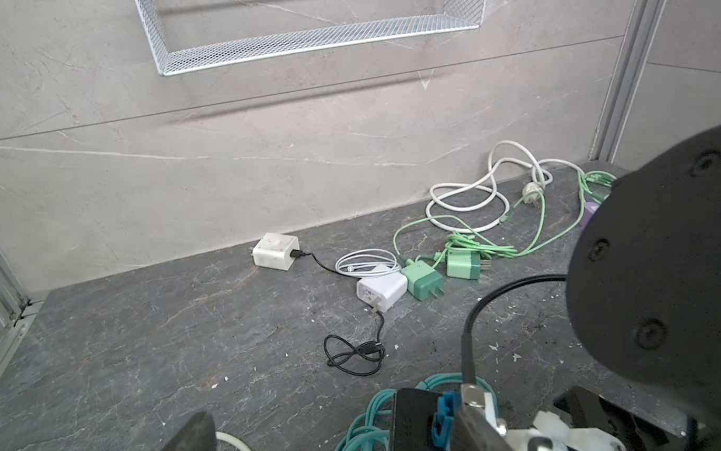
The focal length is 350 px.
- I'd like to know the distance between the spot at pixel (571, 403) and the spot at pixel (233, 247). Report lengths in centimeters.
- About 55.3cm.
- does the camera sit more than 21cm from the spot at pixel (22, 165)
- yes
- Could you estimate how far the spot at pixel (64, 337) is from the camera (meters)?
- Roughly 0.456m from the viewpoint.
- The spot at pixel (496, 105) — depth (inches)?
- 28.2in.
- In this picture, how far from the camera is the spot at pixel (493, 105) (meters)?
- Its depth is about 0.713m.
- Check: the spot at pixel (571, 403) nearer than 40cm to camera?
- yes
